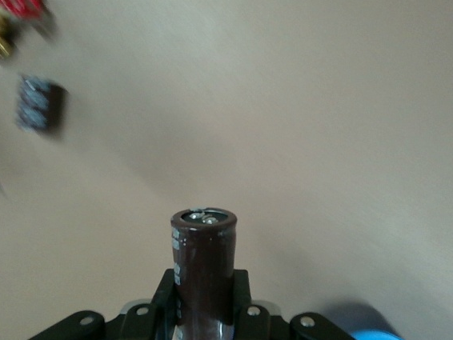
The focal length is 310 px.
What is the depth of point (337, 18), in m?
0.253
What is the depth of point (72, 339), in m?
0.099
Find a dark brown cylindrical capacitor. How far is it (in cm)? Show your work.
Position in the image: (203, 231)
Opposite edges: (175, 281), (232, 281)
Apparent span = 232 − 175 = 57 px
True span ≈ 2.5 cm
Distance from the camera = focal length × true span ÷ apparent span = 310 × 2.5 ÷ 57 = 13.6 cm
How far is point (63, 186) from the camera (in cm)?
30.7
